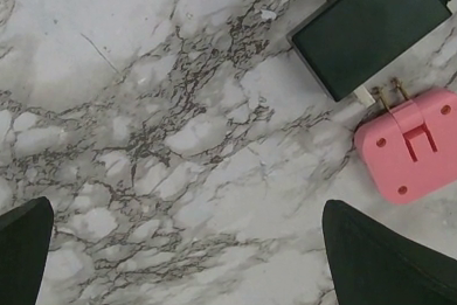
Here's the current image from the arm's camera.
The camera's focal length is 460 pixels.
### If something struck the black adapter on its left as seen in the photo, would the black adapter move toward the edge or the middle of the frame?
The edge.

### To tow the black adapter toward the nearer side edge of the picture, do you pull it left?
No.

